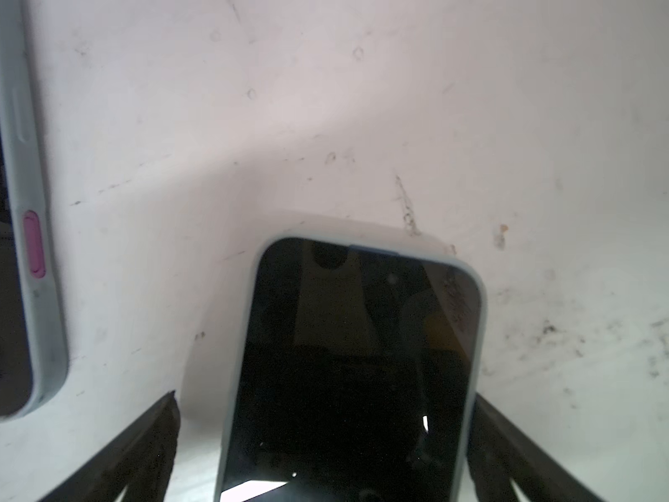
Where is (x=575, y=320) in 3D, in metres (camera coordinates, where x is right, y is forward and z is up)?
(0.082, 0.102, -0.022)

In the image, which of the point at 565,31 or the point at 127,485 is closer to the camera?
the point at 127,485

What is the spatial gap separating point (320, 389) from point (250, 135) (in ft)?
0.27

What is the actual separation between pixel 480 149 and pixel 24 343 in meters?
0.17

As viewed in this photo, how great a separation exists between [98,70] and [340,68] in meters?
0.09

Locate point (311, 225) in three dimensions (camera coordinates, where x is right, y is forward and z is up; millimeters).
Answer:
(-8, 98, 8)

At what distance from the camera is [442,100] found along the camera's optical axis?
0.325 feet

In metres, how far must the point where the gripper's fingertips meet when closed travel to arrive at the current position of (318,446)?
0.01

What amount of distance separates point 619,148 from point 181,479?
0.19 meters

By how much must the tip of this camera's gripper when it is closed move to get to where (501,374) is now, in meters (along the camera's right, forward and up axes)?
(0.062, 0.005, 0.010)

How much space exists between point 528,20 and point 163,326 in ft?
0.53

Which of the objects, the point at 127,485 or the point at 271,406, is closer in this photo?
the point at 127,485

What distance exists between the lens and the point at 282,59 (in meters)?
0.10

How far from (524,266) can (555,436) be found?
0.06 m

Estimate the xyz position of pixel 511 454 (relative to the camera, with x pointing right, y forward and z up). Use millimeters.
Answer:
(45, 75, -48)

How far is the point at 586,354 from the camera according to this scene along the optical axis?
10.2 centimetres

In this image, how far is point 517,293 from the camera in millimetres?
101

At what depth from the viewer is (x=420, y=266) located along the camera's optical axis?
0.309 ft

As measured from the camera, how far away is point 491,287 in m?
0.10

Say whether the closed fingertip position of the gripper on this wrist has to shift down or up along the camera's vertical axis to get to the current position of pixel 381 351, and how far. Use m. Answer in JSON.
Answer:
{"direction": "up", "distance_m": 0.019}

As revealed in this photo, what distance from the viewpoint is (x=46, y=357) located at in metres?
0.09

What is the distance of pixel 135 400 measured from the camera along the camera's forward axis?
0.317 feet

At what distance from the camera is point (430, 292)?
9.4 centimetres

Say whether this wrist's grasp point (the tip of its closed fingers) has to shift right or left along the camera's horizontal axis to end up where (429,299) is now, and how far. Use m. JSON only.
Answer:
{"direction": "right", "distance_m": 0.035}

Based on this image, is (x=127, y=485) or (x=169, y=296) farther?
(x=169, y=296)
